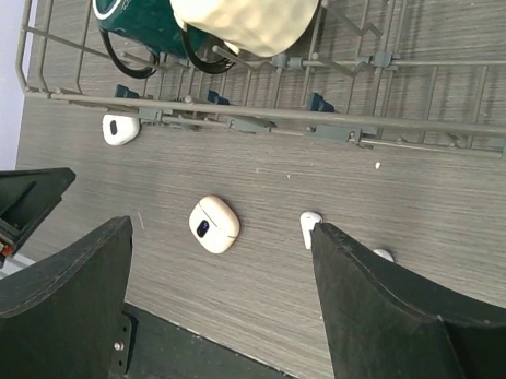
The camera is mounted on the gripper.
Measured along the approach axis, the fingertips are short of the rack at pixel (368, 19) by 10 in.
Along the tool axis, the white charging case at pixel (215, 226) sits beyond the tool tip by 6 in.
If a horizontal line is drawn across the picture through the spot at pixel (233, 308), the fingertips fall above it.
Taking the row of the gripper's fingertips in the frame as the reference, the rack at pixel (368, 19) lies above it.
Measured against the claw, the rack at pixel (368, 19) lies right.
